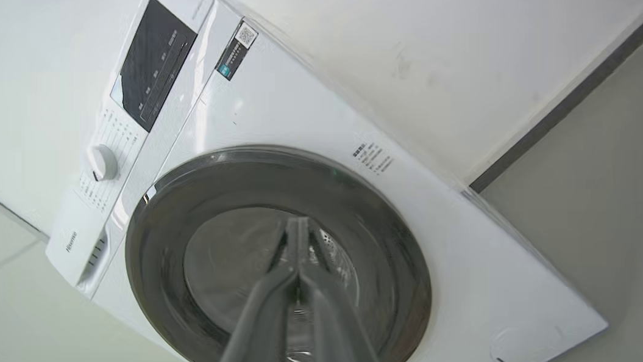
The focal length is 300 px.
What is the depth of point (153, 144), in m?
0.441
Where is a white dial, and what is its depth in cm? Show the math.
Location: (100, 159)
Edges: (96, 145), (107, 179)
Apparent size = √((107 - 96)² + (179 - 145)²) = 36 px
Actual size ≈ 5.9 cm
Distance = focal length · actual size / apparent size = 300 · 5.9 / 36 = 49.2 cm
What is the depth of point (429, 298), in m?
0.424
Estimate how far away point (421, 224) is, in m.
0.418
